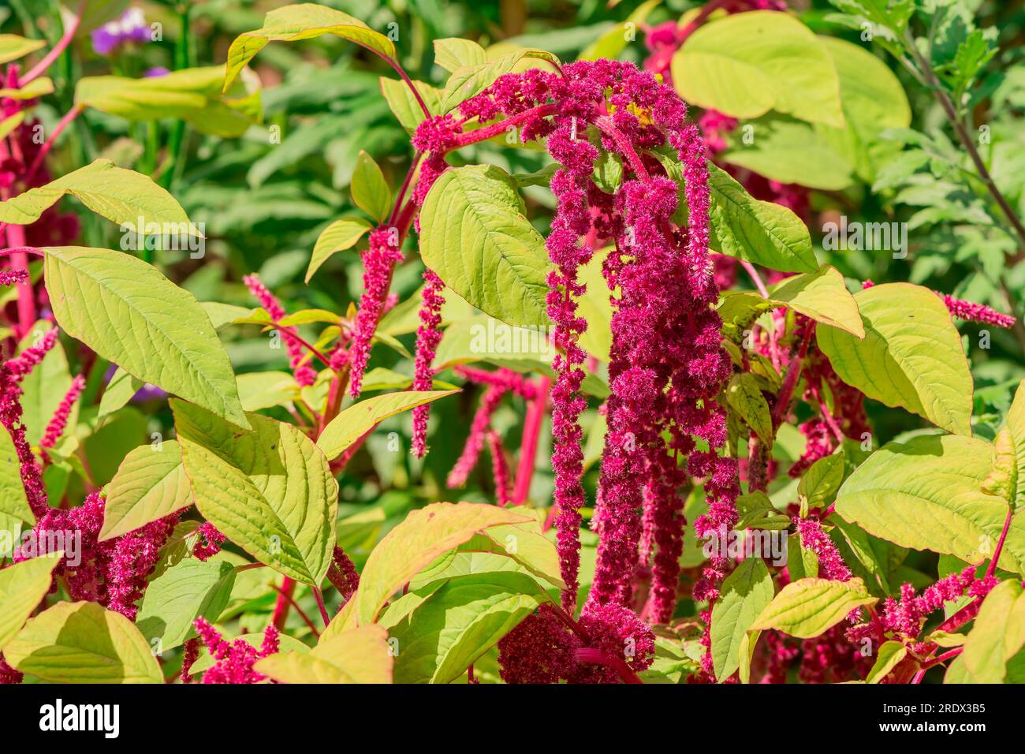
Along the viewing direction, how far away is the green leaf at (142,324)?

From the lens, the green leaf at (142,324) is about 751 mm away.

dist the green leaf at (142,324) to the drooping magenta flower tassel at (426,354)?

The distance separating the green leaf at (142,324) and the drooping magenta flower tassel at (426,354) is roughly 147 mm.

Work out whether the spot at (266,505) or the spot at (763,35) is the more distant one.

Out of the spot at (266,505) and the spot at (763,35), the one further from the camera is the spot at (763,35).

Camera distance of the drooping magenta flower tassel at (426,354)?

The drooping magenta flower tassel at (426,354) lies at roughly 810 mm from the camera.

Estimate depth: the spot at (163,310).

The scene depth at the spot at (163,310) is 755 mm.

Compute the depth of the spot at (150,298) in camera coordinates.

The camera is separated from the spot at (150,298) by 758 mm.

